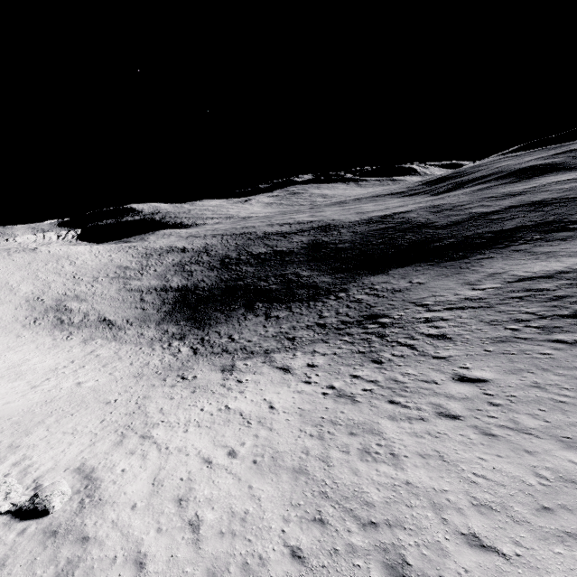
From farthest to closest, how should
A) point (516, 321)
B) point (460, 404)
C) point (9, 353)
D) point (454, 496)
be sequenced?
1. point (9, 353)
2. point (516, 321)
3. point (460, 404)
4. point (454, 496)

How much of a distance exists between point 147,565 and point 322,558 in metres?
4.46

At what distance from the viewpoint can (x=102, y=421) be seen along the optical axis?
18126 millimetres

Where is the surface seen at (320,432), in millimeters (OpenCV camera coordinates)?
(1341, 6151, 12288)

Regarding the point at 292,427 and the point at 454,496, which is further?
the point at 292,427

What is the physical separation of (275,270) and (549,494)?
51437 millimetres

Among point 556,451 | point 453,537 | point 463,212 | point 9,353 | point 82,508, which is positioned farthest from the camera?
point 463,212

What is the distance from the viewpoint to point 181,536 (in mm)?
8078

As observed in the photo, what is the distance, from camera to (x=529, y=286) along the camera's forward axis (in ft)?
74.3

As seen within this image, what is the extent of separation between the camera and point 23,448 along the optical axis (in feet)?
49.8

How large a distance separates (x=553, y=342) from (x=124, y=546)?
19.6 m

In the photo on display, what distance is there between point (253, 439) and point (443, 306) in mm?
19480

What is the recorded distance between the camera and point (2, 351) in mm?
35194

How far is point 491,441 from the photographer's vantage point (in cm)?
948

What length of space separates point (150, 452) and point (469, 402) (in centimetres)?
1407

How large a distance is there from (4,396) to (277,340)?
22.5 meters

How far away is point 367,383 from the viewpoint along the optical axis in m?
15.9

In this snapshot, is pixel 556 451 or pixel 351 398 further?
pixel 351 398

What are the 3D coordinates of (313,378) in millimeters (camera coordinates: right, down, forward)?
(1616, 5801, 18523)

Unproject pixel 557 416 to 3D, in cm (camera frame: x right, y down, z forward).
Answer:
(913, 436, 982)

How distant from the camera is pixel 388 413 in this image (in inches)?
494

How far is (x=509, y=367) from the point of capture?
1357 cm

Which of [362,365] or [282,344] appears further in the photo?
[282,344]
